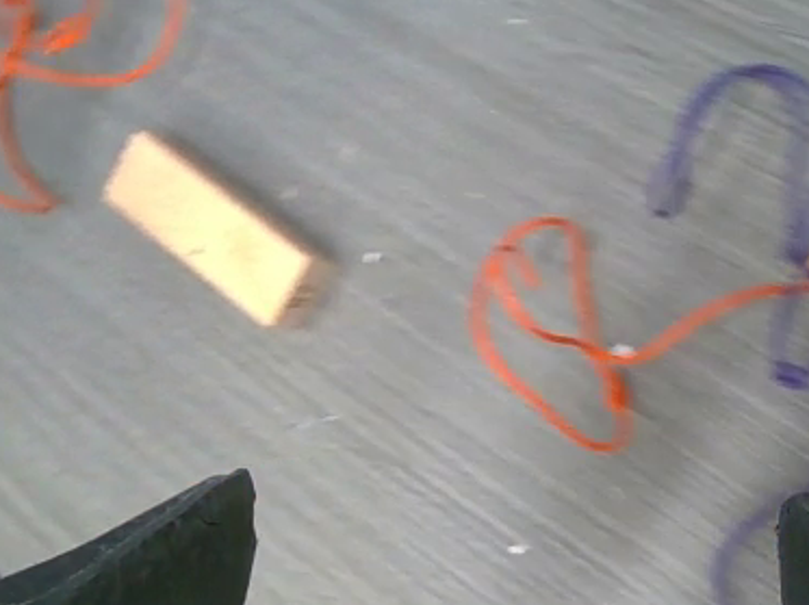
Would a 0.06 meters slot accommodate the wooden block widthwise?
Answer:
yes
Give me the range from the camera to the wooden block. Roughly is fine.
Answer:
0.28 meters
